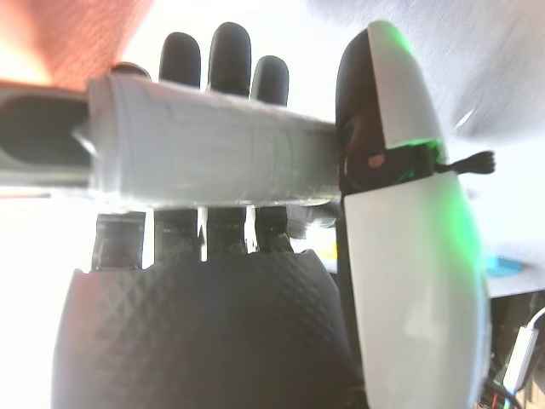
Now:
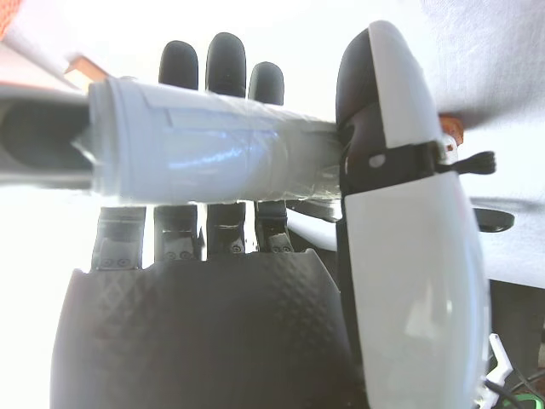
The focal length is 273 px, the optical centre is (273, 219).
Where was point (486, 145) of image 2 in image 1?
hidden
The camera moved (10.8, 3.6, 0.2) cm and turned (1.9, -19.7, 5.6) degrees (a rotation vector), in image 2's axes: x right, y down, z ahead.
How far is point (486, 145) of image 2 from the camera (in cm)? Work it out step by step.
In image 1: hidden, so can't triangulate
Estimated depth ≈ 18.4 cm
